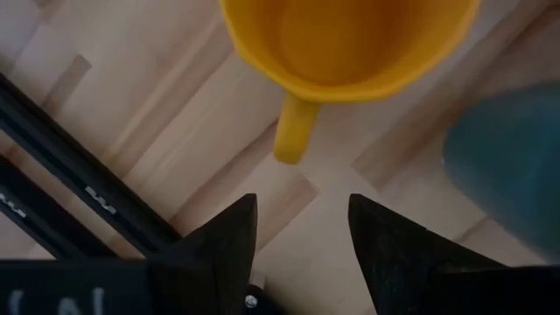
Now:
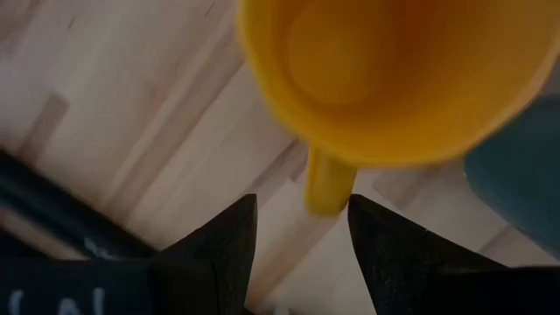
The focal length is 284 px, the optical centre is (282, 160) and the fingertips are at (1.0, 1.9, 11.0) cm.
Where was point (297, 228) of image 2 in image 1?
[281, 198]
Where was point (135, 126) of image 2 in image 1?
[142, 90]
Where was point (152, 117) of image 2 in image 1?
[158, 84]
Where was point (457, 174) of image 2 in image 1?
[434, 160]
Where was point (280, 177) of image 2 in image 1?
[266, 148]
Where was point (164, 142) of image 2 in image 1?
[165, 107]
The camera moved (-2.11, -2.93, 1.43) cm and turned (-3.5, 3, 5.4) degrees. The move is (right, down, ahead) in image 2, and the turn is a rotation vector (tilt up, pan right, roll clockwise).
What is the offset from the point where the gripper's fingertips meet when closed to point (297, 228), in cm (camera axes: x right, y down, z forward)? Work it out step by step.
Match in image 1: (281, 198)
Lens distortion: small
Without the rotation = (281, 198) rotated by (3.5, -3, -5.4) degrees = (269, 181)
Disparity in y = 181 - 228 = -47 px
Pixels from centre = 181 - 160 = 21 px
Depth = (focal length * move down - pixels from centre * move ahead) / disparity = (284 * (-2.93) - 21 * 1.43) / (-47) = (-832.12 - 30.03) / (-47) = -862.15 / (-47) = 18.3 cm
Right of the camera = (x - centre x) * depth / focal length = (297 - 282) * 18.3 / 284 = 1.0 cm
Down from the camera = (y - centre y) * depth / focal length = (228 - 160) * 18.3 / 284 = 4.4 cm
From the fingertips = (right, down, depth) - fingertips = (1.0, 4.4, 18.3) - (1.0, 1.9, 11.0) = (0.0, 2.5, 7.3) cm
Would closing now pinch that exact spot? no
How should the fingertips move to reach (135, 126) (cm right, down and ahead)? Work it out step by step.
Match in image 1: (142, 90)
Lens distortion: small
Without the rotation = (142, 90) rotated by (3.5, -3, -5.4) degrees = (113, 84)
Disparity in y = 84 - 126 = -42 px
Pixels from centre = 84 - 160 = -76 px
Depth = (focal length * move down - pixels from centre * move ahead) / disparity = (284 * (-2.93) - (-76) * 1.43) / (-42) = (-832.12 - (-108.68)) / (-42) = -723.44 / (-42) = 17.2 cm
Right of the camera = (x - centre x) * depth / focal length = (135 - 282) * 17.2 / 284 = -8.9 cm
Down from the camera = (y - centre y) * depth / focal length = (126 - 160) * 17.2 / 284 = -2.1 cm
From the fingertips = (right, down, depth) - fingertips = (-8.9, -2.1, 17.2) - (1.0, 1.9, 11.0) = (-9.9, -4.0, 6.2) cm
Would closing now pinch that exact spot? no
